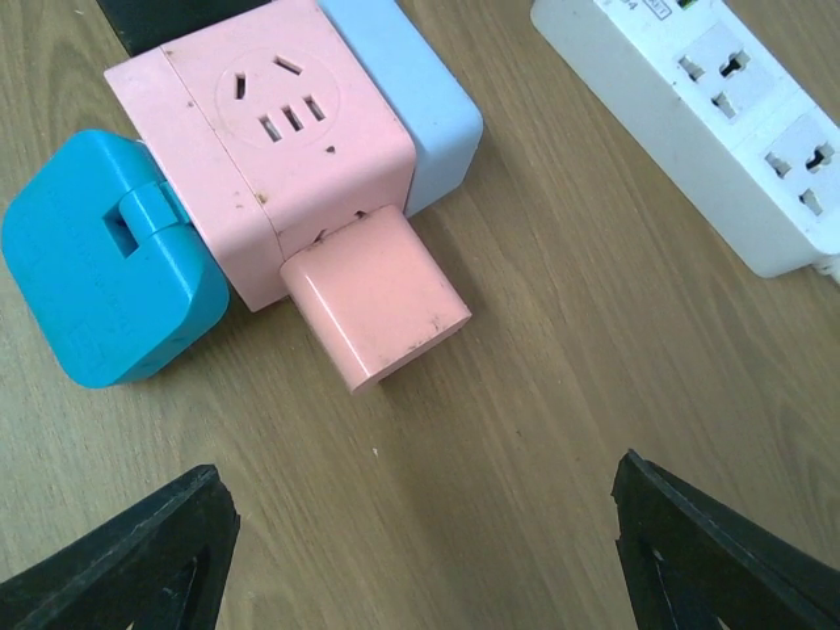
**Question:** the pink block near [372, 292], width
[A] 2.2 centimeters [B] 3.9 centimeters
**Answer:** B

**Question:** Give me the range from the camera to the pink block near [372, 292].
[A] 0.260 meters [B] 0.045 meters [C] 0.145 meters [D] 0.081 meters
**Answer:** C

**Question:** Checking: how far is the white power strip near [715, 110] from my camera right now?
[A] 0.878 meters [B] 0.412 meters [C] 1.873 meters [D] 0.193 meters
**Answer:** D

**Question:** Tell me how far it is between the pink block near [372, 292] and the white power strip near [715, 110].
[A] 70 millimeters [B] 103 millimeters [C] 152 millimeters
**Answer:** C

